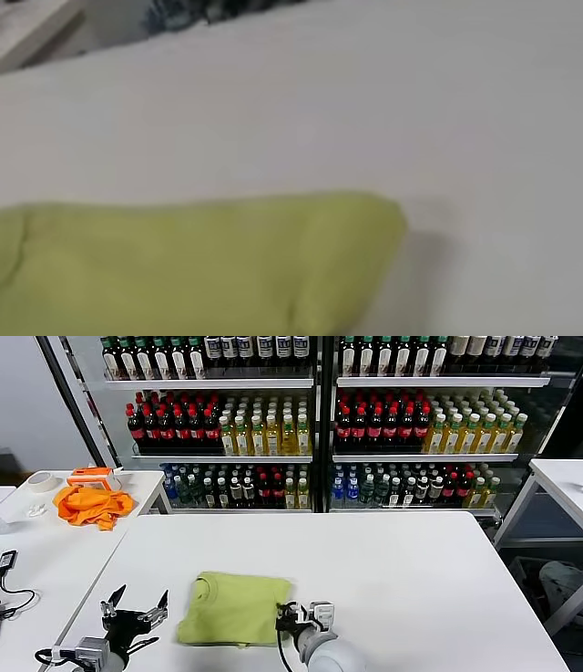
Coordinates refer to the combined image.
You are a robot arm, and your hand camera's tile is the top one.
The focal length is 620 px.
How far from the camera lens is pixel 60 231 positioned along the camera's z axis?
1.167ft

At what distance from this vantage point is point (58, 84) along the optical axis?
609 millimetres

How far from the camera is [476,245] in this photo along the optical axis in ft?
0.872

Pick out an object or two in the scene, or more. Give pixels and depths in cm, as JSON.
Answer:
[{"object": "shirt", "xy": [112, 322], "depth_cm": 28.7}]

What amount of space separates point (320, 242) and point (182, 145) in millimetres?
184

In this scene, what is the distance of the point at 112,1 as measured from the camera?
3.908 feet

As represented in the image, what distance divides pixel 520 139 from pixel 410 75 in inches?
4.05

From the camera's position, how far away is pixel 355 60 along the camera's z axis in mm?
435

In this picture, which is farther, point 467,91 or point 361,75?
point 361,75

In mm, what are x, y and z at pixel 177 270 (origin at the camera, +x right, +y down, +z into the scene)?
(-56, 50, 299)

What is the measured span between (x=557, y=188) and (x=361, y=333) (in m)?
0.112

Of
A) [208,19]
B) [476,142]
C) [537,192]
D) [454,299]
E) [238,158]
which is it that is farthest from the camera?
[208,19]

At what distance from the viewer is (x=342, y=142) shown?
363 mm

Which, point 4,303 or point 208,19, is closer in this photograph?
point 4,303

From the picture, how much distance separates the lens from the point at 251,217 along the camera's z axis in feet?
0.995

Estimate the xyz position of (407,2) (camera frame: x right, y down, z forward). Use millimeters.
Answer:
(88, -123, 475)

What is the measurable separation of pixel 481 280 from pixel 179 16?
1170 millimetres

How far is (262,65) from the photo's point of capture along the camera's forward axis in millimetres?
479
